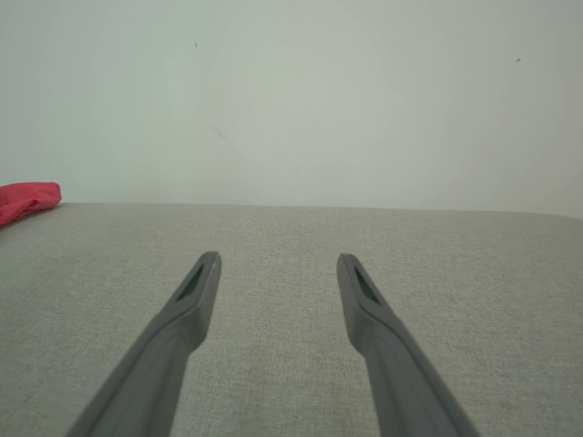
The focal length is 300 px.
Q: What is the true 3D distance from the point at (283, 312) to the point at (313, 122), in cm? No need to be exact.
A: 41 cm
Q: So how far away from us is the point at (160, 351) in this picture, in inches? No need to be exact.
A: 3 in
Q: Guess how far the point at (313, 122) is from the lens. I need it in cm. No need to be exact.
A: 55 cm
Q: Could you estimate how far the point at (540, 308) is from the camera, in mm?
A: 237 mm
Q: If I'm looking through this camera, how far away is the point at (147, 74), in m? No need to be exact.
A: 0.55 m
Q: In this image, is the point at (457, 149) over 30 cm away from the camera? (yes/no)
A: yes
